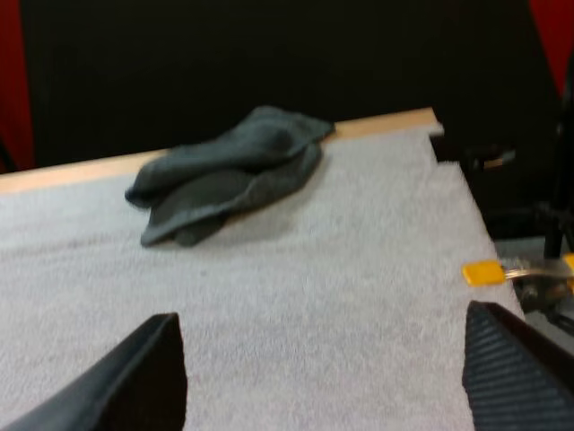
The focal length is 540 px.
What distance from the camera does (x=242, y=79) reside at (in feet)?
3.472

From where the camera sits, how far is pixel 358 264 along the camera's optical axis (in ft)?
1.768

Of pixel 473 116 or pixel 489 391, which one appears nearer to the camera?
pixel 489 391

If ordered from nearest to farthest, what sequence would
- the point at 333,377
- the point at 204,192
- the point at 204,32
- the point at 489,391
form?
the point at 489,391 → the point at 333,377 → the point at 204,192 → the point at 204,32

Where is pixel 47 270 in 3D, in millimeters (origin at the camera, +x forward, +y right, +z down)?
(599, -268, 51)

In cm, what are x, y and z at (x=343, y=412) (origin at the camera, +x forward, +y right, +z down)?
(41.1, 3.7, 14.1)

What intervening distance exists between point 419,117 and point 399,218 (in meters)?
0.227

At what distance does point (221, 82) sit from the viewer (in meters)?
1.063

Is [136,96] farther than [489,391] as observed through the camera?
Yes

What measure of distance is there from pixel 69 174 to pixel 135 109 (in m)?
0.371

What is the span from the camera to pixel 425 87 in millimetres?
1057

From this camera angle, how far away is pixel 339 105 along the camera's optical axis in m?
1.065

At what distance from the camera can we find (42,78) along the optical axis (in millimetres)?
1094

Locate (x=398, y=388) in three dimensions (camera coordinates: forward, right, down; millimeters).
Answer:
(423, 81, 126)

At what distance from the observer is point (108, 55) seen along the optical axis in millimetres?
1072

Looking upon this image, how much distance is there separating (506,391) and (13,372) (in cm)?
49.5

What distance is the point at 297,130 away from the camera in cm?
70.4

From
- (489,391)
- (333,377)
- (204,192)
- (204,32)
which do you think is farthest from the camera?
(204,32)

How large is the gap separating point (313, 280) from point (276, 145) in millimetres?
213

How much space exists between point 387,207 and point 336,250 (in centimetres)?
8.5

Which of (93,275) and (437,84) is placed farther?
(437,84)

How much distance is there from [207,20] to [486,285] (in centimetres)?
77.6

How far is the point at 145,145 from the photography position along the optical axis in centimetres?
111.9
